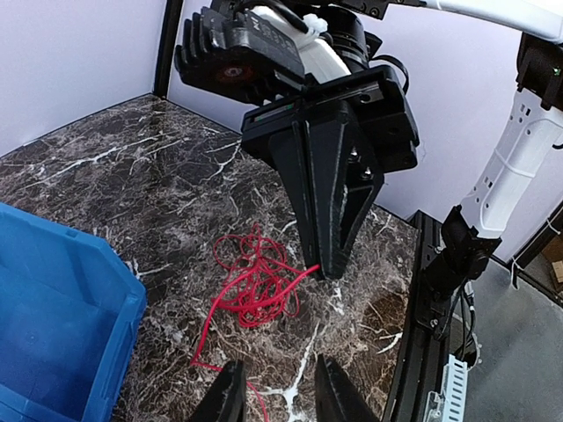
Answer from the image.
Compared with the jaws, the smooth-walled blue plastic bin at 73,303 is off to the left.
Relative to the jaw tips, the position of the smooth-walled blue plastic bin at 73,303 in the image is higher.
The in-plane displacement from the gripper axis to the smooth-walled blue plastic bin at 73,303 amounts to 22 centimetres left and 11 centimetres down.
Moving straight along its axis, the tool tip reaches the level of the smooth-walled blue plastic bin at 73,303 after 14 centimetres.
